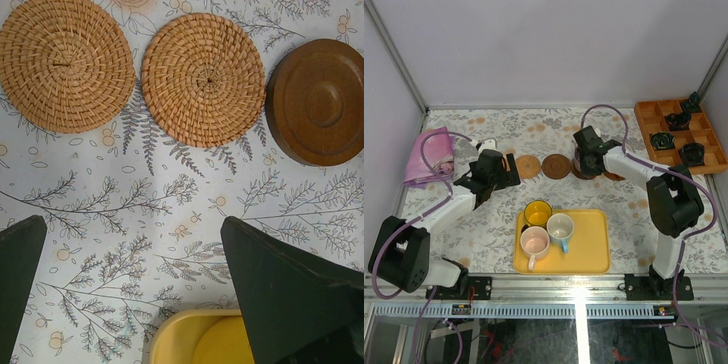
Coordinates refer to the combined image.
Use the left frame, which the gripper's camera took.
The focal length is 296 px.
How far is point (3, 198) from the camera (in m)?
0.213
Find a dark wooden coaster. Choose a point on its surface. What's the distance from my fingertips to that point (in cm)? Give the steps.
Where the fingertips would meet: at (132, 223), depth ≈ 14.9 cm
Dark wooden coaster: at (323, 100), depth ≈ 25.8 cm
Forward = object depth - fingertip depth = 25.8 - 14.9 = 10.9 cm
Right of the fingertips ≈ 16.7 cm
Down from the fingertips ≈ -9.4 cm
Distance = sqrt(forward^2 + right^2 + down^2) = sqrt(10.9^2 + 16.7^2 + (-9.4)^2) = 22.0 cm
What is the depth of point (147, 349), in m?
0.241
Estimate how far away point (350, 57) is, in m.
0.256
